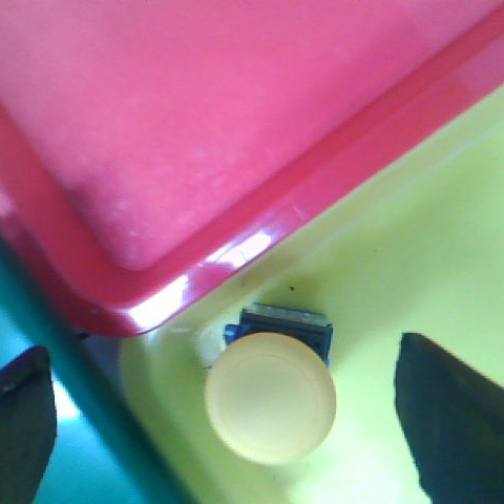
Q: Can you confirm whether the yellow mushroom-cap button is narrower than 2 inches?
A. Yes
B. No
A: A. Yes
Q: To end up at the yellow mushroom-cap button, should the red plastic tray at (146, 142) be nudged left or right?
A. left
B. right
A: B. right
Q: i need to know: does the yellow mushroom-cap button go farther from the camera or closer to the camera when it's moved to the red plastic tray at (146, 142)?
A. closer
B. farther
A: B. farther
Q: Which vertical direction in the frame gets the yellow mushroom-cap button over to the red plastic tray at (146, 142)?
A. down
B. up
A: B. up
